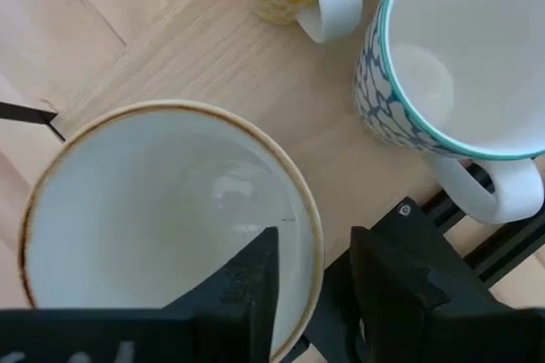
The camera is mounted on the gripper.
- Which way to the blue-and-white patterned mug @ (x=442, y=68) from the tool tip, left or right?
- To center on the blue-and-white patterned mug @ (x=442, y=68), the arm must translate right.
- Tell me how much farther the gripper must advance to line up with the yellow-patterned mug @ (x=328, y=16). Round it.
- Looking down the gripper's axis, the fingertips are behind the yellow-patterned mug @ (x=328, y=16) by 4 centimetres.
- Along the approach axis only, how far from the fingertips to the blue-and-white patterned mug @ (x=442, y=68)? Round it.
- The axial distance from the jaws to the blue-and-white patterned mug @ (x=442, y=68) is 13 centimetres.
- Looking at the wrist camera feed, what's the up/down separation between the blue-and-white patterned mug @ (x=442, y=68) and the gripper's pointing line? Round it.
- In the wrist view, the vertical jog that puts the tool tip in line with the blue-and-white patterned mug @ (x=442, y=68) is 5 centimetres up.
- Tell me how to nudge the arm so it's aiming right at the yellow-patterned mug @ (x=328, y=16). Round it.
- The lateral and vertical move bringing the gripper in line with the yellow-patterned mug @ (x=328, y=16) is 0 centimetres right and 7 centimetres up.
